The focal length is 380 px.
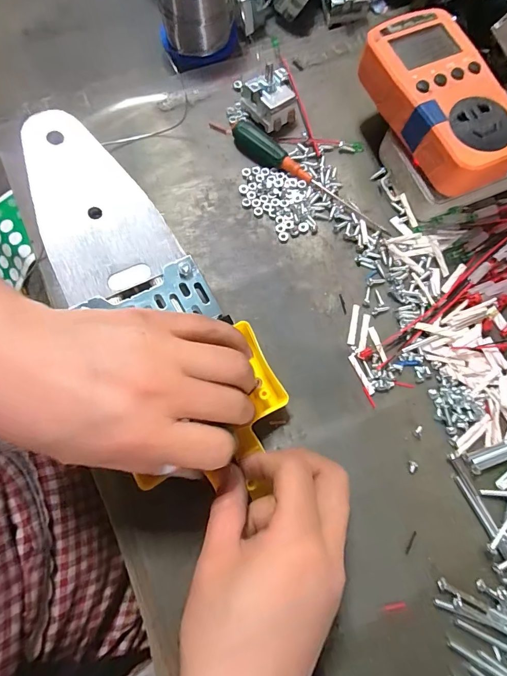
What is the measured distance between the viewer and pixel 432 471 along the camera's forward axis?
0.796ft

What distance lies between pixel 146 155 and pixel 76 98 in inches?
3.13

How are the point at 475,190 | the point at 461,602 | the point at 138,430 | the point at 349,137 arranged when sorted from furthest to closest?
the point at 349,137 → the point at 475,190 → the point at 461,602 → the point at 138,430

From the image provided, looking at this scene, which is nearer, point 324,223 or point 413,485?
point 413,485

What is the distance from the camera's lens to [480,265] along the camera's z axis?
10.50 inches

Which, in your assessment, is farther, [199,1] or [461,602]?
[199,1]

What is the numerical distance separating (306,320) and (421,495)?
0.448ft

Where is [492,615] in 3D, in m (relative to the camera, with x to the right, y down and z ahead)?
(0.142, 0.163, 0.218)

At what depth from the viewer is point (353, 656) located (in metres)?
0.217

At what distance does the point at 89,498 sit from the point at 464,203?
1.189ft

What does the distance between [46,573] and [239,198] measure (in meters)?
0.292

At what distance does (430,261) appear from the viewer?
0.890 ft

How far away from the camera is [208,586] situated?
170mm

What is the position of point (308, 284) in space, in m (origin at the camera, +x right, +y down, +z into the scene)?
(0.042, -0.040, 0.272)

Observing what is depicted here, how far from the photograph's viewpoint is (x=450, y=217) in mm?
271

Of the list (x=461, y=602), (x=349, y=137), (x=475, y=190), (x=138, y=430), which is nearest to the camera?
(x=138, y=430)

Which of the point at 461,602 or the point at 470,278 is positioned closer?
the point at 461,602

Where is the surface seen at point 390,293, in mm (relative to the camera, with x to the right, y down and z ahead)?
(101, -33, 267)

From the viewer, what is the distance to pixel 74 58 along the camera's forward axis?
0.320 meters

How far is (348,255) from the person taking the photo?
277 mm

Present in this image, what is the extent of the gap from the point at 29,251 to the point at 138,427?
0.658ft

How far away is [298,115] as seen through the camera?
300 millimetres

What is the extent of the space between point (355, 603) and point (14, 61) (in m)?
0.488
